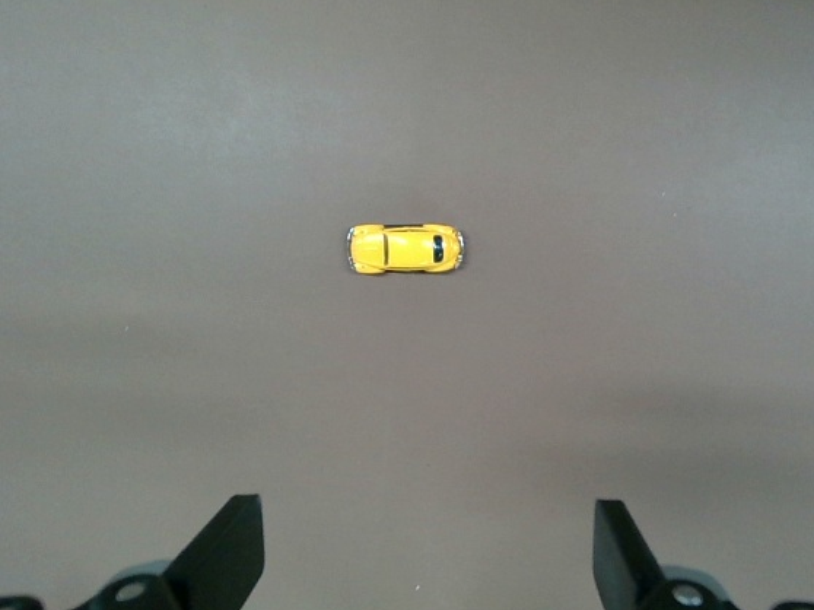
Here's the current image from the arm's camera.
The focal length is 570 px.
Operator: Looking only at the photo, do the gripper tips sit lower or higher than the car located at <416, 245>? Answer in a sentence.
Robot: In the photo, the gripper tips appear lower than the car located at <416, 245>.
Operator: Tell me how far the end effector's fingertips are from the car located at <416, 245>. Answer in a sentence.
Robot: The straight-line distance between the gripper tips and the car located at <416, 245> is 385 mm.
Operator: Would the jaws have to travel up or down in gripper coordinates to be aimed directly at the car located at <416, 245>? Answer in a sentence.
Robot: To aim directly at the car located at <416, 245>, the end effector must shift, in its own frame, up.
